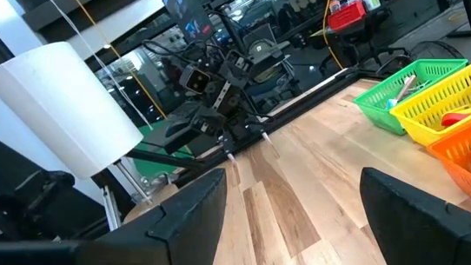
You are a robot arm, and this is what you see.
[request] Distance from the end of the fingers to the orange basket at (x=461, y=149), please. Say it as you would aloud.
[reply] twenty-seven centimetres
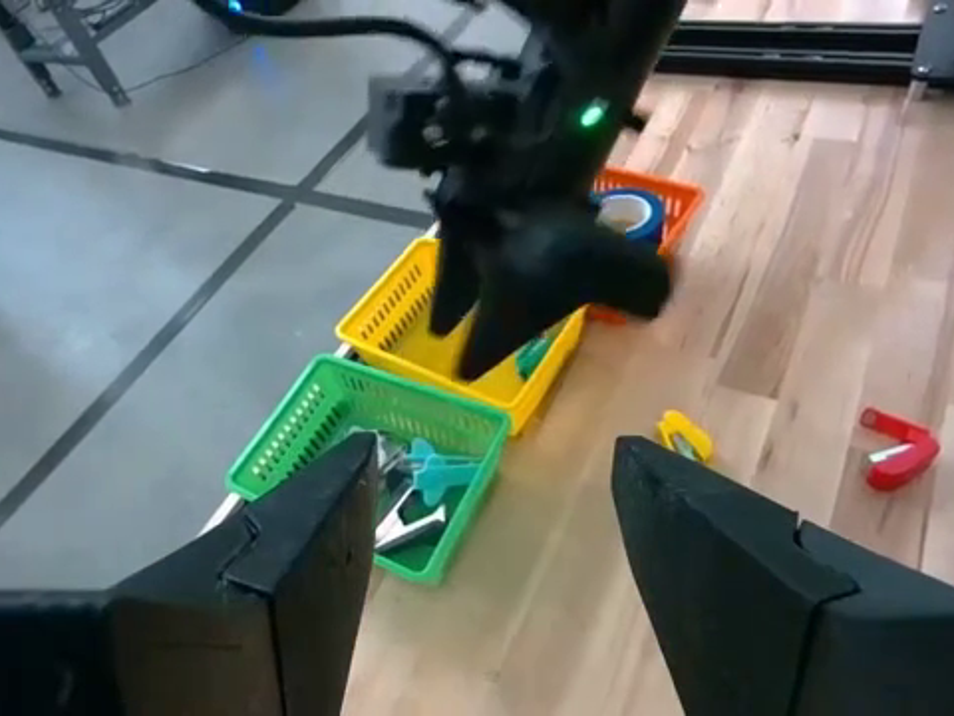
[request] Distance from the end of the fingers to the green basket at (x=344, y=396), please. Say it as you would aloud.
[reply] thirty-seven centimetres
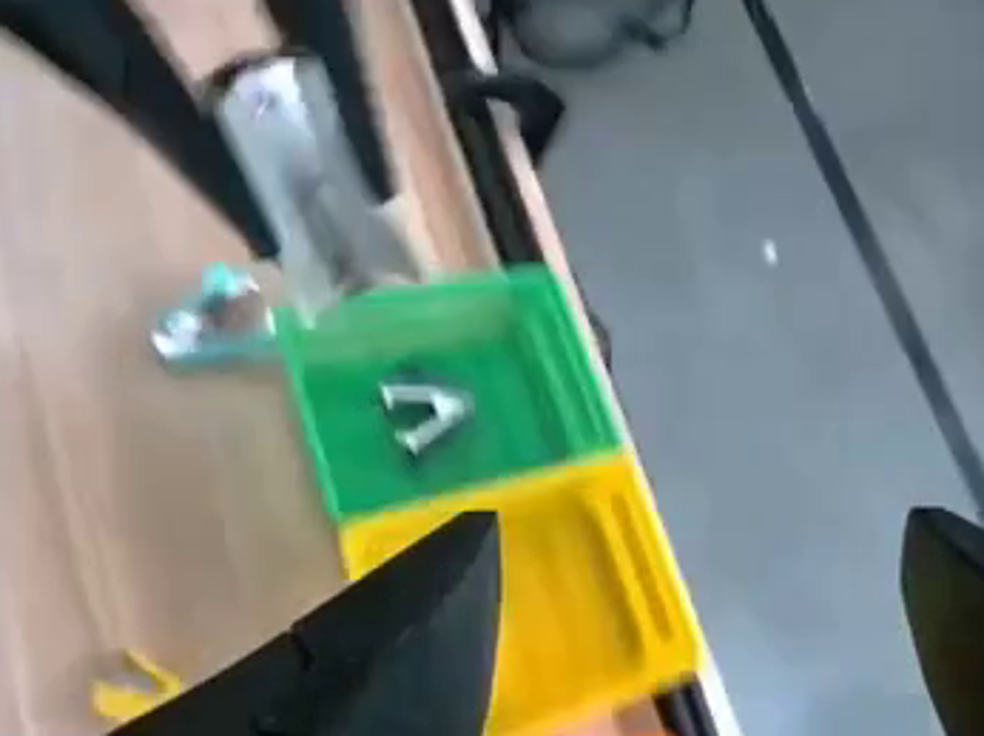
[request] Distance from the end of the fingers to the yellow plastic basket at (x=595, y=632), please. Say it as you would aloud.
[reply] forty centimetres
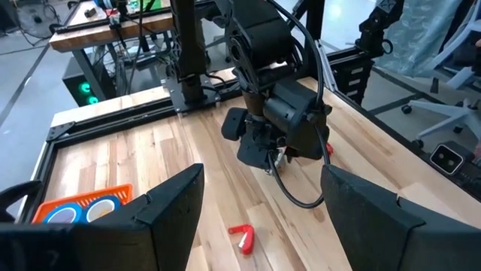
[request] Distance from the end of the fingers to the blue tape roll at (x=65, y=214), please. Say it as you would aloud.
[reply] forty-three centimetres
